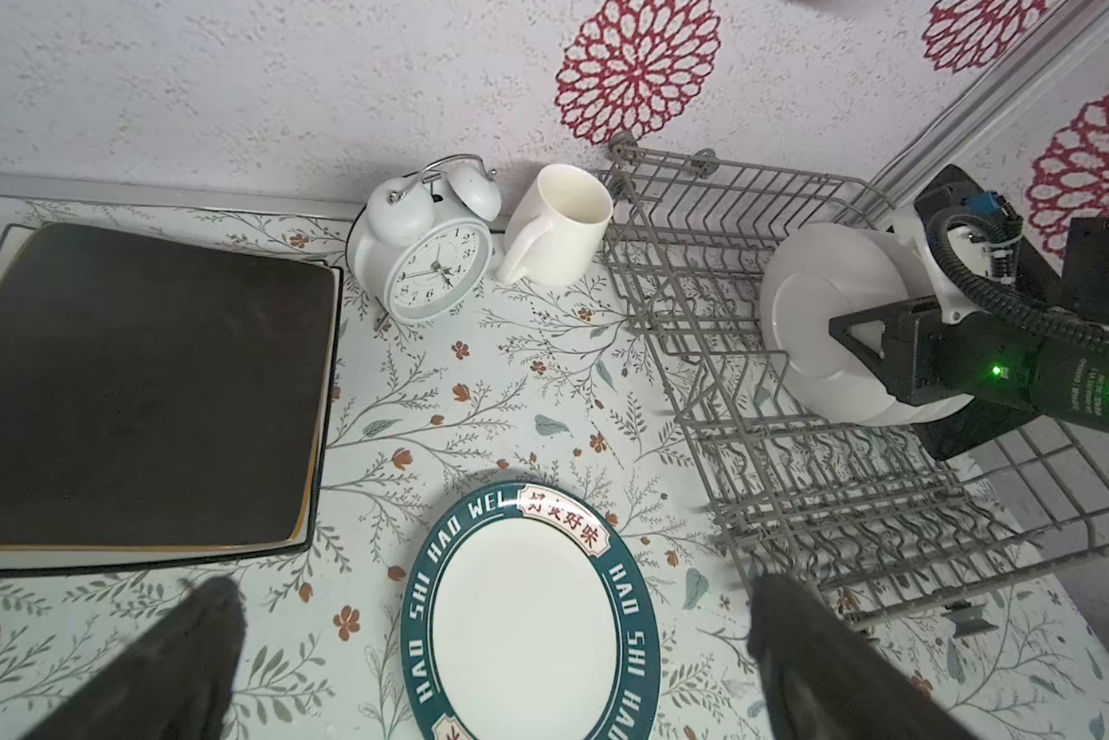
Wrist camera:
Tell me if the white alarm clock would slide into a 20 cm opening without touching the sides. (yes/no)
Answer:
Yes
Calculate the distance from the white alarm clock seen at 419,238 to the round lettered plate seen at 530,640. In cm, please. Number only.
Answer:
25.9
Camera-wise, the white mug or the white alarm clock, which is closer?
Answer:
white alarm clock
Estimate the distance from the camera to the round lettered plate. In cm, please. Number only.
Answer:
35.0
